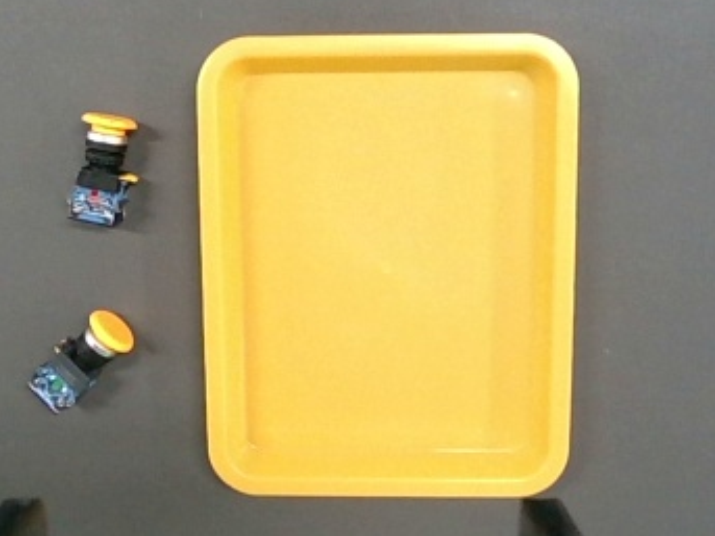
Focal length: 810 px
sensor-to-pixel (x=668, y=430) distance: 62.4 cm
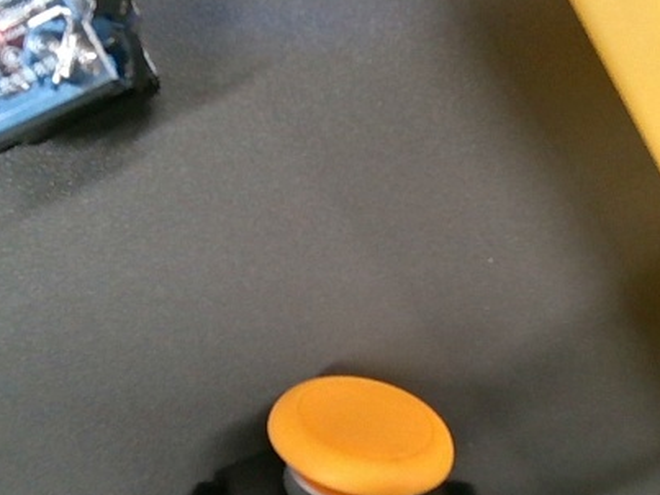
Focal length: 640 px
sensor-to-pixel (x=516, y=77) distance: 13.3 cm
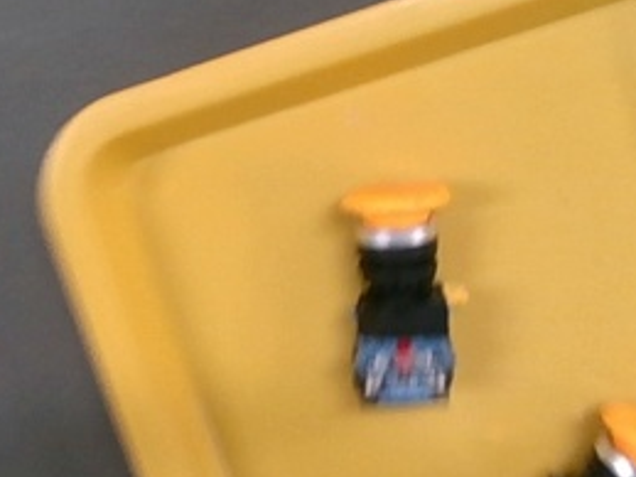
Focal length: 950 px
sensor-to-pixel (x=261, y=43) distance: 35.7 cm
